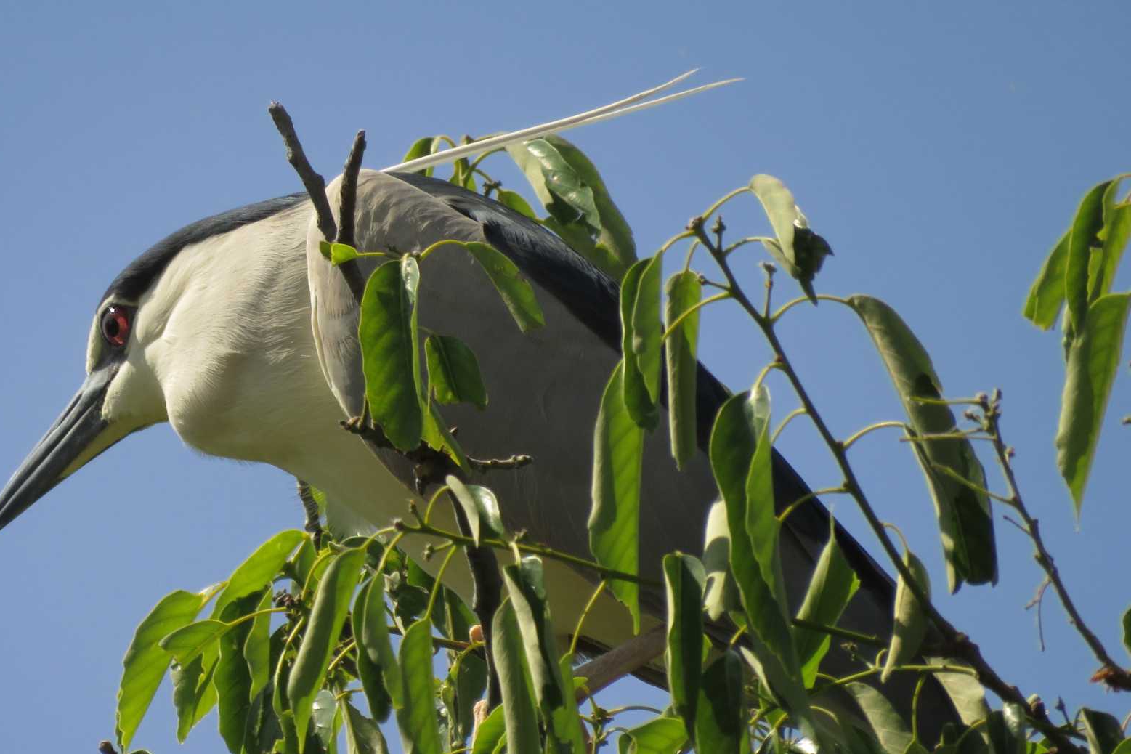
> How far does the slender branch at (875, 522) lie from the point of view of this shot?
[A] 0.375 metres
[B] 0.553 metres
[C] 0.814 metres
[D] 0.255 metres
C
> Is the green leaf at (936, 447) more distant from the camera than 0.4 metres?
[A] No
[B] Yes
B
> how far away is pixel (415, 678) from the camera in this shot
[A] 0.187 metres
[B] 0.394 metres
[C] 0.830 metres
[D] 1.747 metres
C
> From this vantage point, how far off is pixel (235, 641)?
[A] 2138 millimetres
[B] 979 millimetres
B
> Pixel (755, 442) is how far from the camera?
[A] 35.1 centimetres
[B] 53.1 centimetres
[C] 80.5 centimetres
C
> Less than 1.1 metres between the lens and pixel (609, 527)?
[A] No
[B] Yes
B
